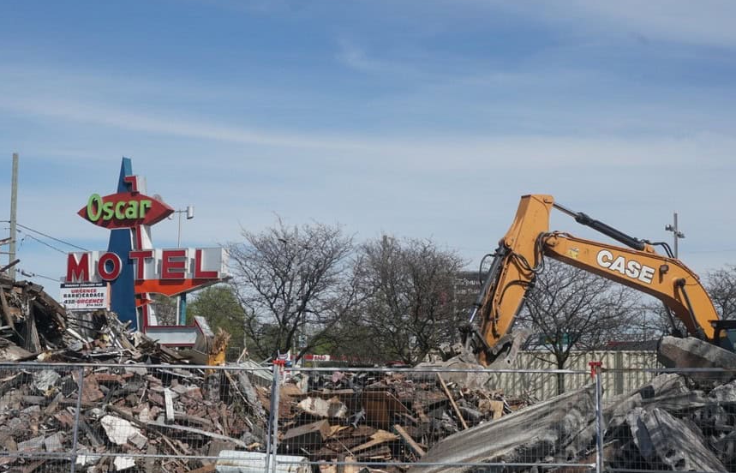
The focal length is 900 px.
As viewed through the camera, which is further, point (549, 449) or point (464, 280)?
point (464, 280)

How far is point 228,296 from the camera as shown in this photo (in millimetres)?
52176

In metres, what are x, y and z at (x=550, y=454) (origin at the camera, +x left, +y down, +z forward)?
(-2.17, 2.60, 10.74)

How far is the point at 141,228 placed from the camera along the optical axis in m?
34.6

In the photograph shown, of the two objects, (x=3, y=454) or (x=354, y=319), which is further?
(x=354, y=319)

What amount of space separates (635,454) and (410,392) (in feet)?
16.1

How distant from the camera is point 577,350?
1485 inches

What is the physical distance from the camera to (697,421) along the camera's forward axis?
36.1 feet

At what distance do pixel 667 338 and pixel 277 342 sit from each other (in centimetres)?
2469

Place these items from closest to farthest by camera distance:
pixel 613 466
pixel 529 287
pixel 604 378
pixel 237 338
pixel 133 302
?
1. pixel 613 466
2. pixel 529 287
3. pixel 604 378
4. pixel 133 302
5. pixel 237 338

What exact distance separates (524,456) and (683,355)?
5125 mm

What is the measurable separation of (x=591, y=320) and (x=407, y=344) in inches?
320

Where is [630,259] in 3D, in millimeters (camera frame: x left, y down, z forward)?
(-5157, 447, 17739)

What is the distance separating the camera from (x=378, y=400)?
14.0 meters

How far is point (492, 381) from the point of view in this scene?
1956cm

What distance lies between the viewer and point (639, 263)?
17.7 meters

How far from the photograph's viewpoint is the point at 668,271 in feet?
58.1

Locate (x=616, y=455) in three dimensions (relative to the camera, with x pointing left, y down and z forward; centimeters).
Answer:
(-294, 259, 1067)

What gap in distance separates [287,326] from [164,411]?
23.0 meters

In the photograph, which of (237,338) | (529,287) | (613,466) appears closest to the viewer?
(613,466)

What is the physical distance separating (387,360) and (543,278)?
789 cm

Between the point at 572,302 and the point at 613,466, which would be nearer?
the point at 613,466

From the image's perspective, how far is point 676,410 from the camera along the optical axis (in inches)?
444
